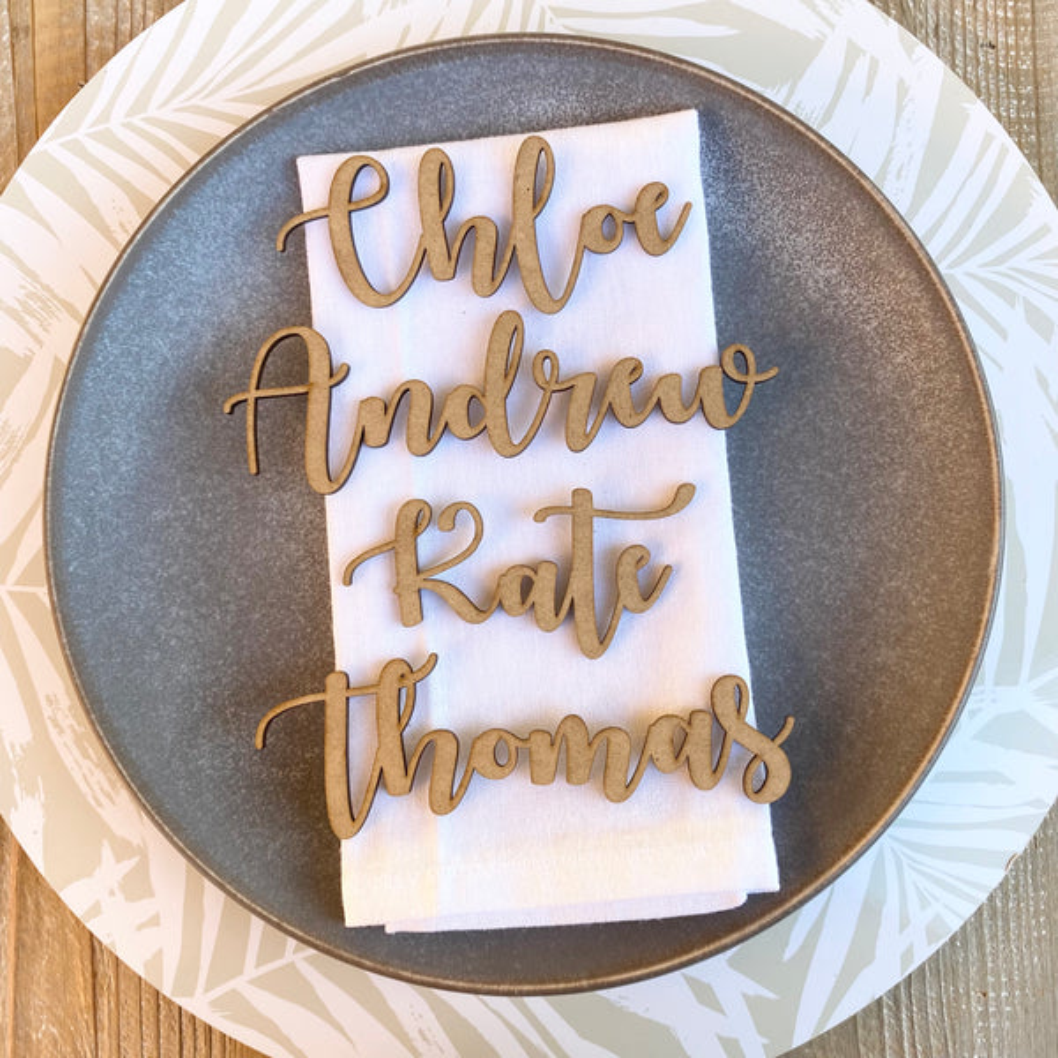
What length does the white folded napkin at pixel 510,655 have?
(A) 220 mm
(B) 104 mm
(A)
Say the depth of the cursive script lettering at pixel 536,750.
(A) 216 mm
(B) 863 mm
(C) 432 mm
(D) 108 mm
(C)
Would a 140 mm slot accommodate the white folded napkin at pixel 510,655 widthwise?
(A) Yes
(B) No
(A)
